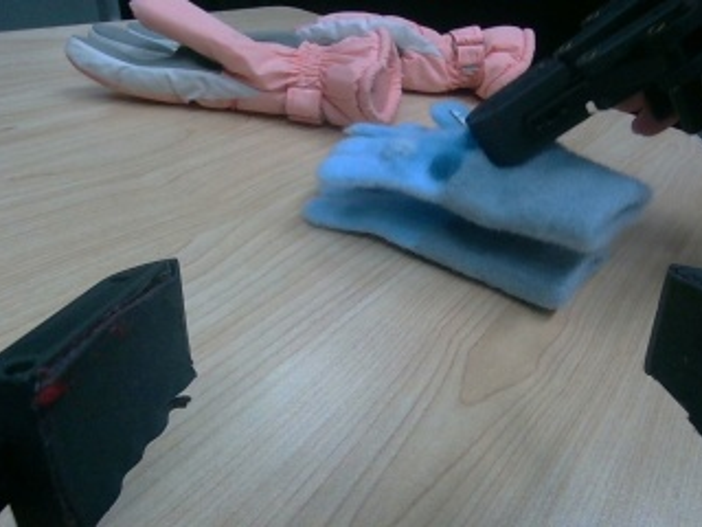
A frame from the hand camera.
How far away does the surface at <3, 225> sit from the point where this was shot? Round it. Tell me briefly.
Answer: From the viewpoint of this photo, the surface at <3, 225> is 20 centimetres away.
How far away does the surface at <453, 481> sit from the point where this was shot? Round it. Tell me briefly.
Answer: From the viewpoint of this photo, the surface at <453, 481> is 13 centimetres away.
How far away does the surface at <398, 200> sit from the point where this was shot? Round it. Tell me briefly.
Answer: From the viewpoint of this photo, the surface at <398, 200> is 22 centimetres away.
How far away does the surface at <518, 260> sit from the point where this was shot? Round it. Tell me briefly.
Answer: From the viewpoint of this photo, the surface at <518, 260> is 19 centimetres away.
